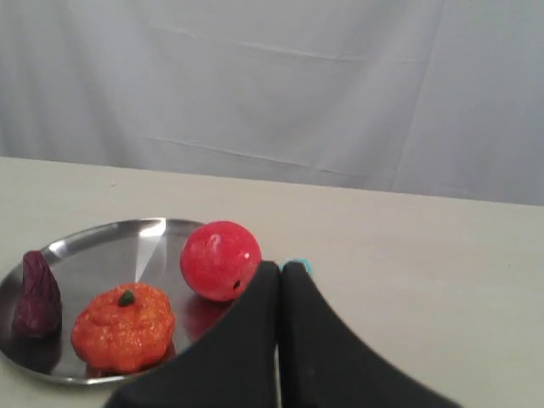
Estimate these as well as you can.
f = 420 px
Prompt: How far is the surface at 415,180 from me, looking through this camera? (in cm) Just the number.
Response: 103.3

Prompt: Which one's further back, the surface at 161,349 or the surface at 452,102?
Response: surface at 452,102

Prompt: Find the difference in distance from the camera, the surface at 41,198 versus the surface at 76,381. (in cm) Just the number.
Response: 31.3

Prompt: Work out how far the surface at 495,51 is from the camera's viewpoint. (in cm) Just the number.
Response: 87.9

Prompt: Find the depth of the surface at 505,122. (in cm) Just the number.
Response: 93.5

